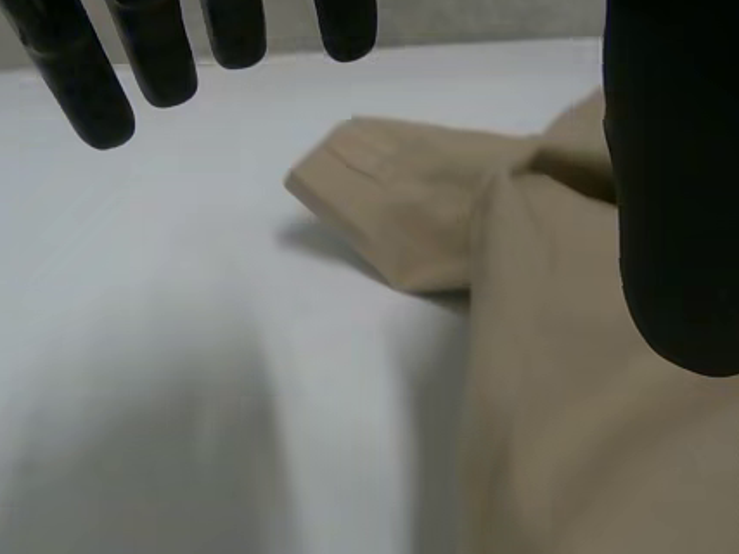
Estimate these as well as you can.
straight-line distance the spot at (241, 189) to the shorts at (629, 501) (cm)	28.8
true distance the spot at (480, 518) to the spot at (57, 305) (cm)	20.5
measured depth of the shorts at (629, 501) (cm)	19.7
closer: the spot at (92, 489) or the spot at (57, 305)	spot at (92, 489)
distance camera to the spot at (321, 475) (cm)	21.5
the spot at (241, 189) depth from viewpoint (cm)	41.1
